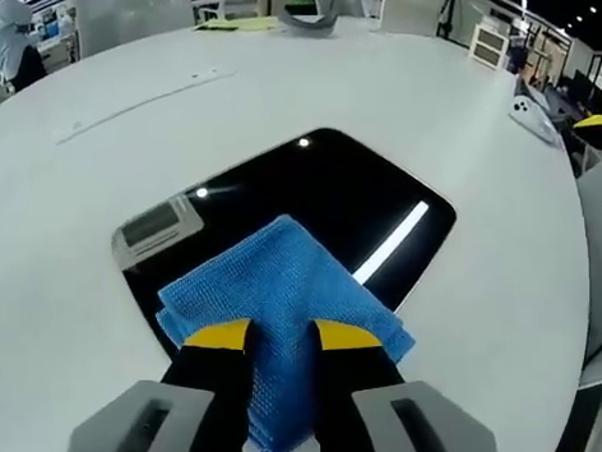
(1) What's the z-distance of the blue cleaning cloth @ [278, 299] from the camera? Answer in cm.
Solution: approx. 12.6 cm
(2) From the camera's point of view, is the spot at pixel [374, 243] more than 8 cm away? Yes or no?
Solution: yes
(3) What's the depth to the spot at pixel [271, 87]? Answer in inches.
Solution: approx. 13.2 in
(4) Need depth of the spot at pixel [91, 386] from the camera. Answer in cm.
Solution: approx. 9.7 cm
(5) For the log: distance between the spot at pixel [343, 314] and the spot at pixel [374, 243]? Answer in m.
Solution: approx. 0.065 m
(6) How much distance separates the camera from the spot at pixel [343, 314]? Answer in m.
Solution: approx. 0.127 m
